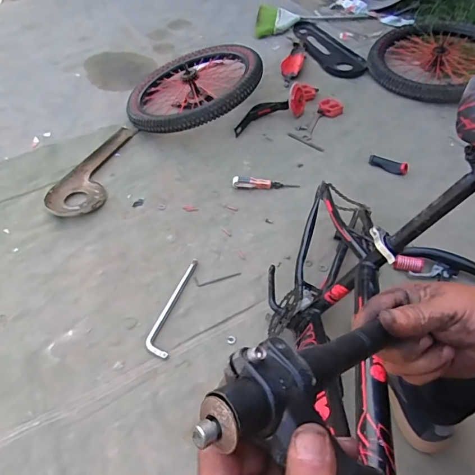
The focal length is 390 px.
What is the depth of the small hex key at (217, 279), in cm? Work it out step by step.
Edge pixels: (193, 278), (241, 274)
True span: about 11.6 cm
Apparent span = sqrt((241 - 193)^2 + (278 - 274)^2) = 48 px
Distance from the camera = focal length * true span / apparent span = 390 * 11.6 / 48 = 94.2 cm
